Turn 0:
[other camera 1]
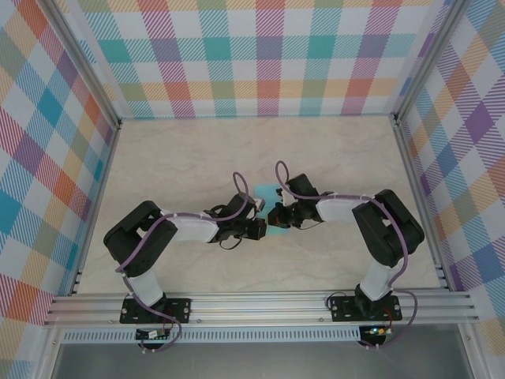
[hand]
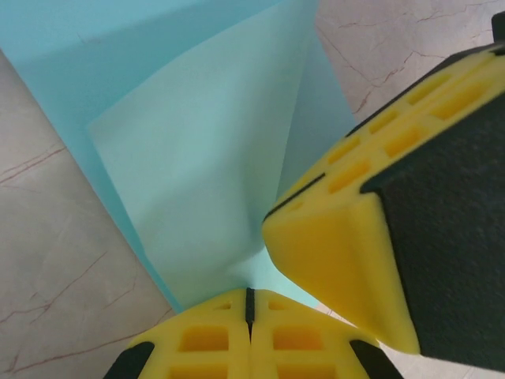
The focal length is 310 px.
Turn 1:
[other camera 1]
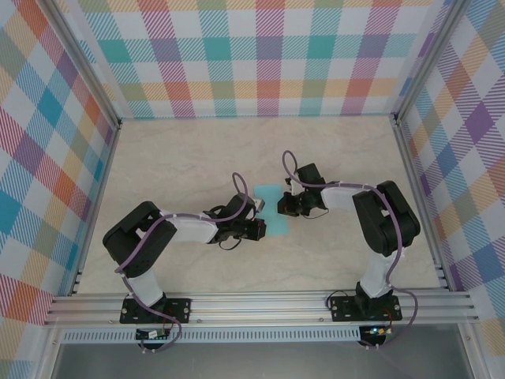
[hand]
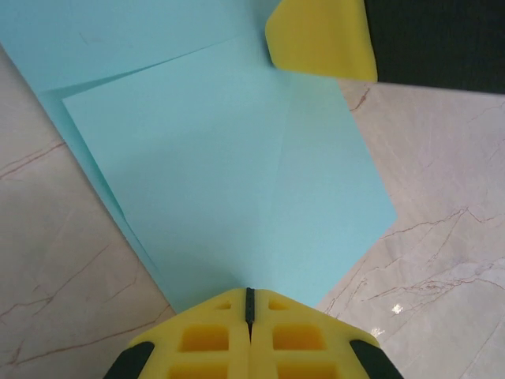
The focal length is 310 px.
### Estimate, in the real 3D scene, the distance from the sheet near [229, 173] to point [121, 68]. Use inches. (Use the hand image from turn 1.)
1.6 in

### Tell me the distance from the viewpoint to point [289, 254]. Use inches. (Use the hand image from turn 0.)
2.9 in

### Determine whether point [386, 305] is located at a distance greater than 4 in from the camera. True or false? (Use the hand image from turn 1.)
true

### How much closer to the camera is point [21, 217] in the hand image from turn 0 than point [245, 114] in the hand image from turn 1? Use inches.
1.2 in

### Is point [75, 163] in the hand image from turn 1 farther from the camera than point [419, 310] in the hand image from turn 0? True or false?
true

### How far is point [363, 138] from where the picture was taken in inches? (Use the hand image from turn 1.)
4.9 in

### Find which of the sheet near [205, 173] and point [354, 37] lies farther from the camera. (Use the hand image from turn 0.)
point [354, 37]

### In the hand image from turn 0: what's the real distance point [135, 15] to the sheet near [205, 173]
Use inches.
1.9 in

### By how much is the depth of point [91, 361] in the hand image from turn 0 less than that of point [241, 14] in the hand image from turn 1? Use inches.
1.0 in

